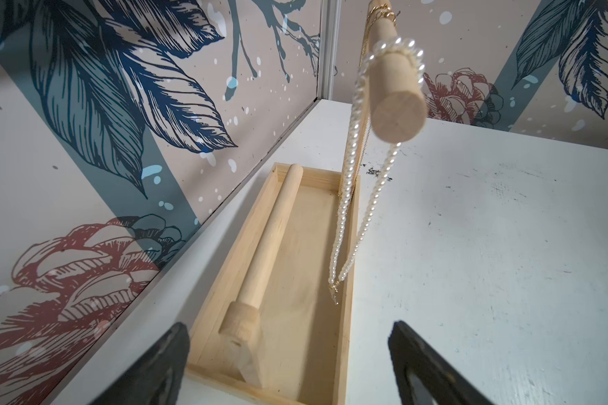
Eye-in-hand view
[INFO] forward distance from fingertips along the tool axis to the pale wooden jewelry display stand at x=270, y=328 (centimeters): 11
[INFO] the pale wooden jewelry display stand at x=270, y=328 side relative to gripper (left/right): left
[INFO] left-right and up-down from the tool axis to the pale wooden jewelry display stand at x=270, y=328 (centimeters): left: 2 and down: 15
